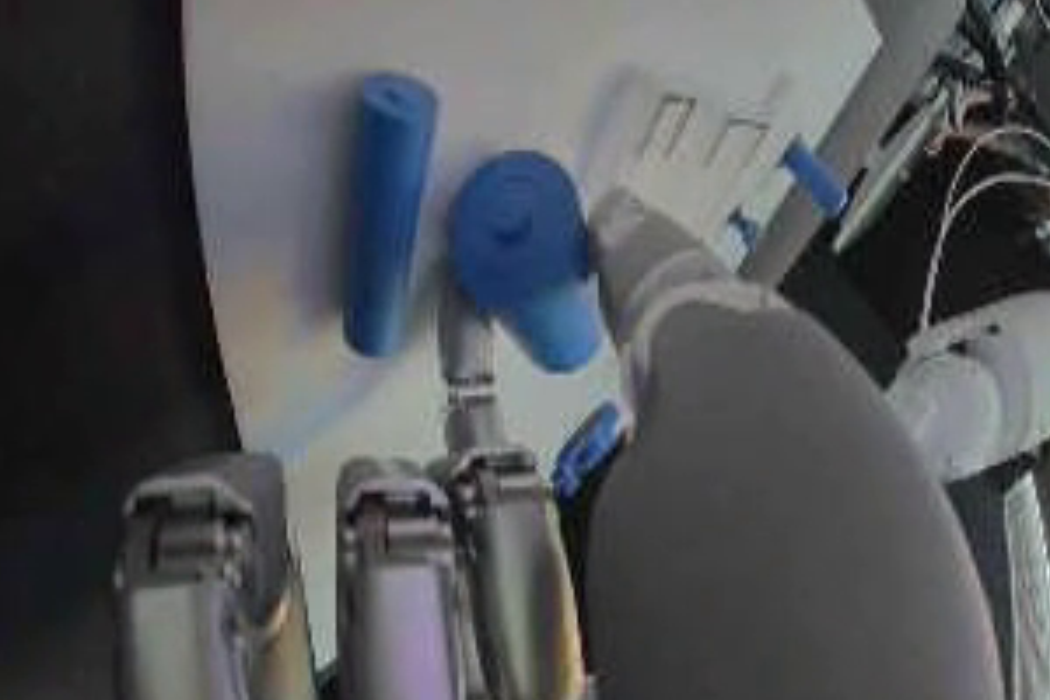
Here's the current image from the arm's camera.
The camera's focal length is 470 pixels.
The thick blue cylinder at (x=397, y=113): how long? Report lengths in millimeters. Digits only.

48

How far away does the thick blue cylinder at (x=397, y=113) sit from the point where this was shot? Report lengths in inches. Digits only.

2.6

